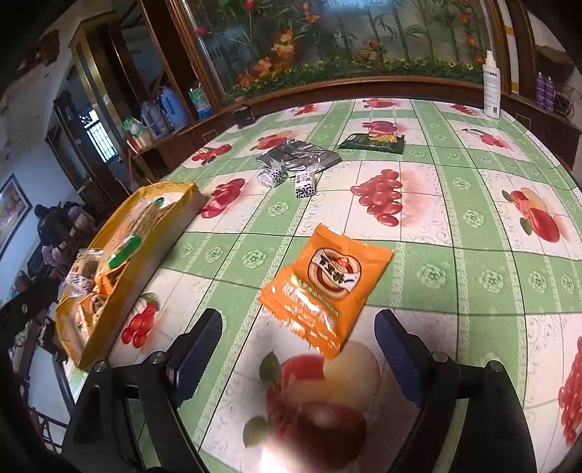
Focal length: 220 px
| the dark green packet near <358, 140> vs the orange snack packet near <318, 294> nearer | orange snack packet |
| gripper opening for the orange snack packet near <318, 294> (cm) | 5.6 |
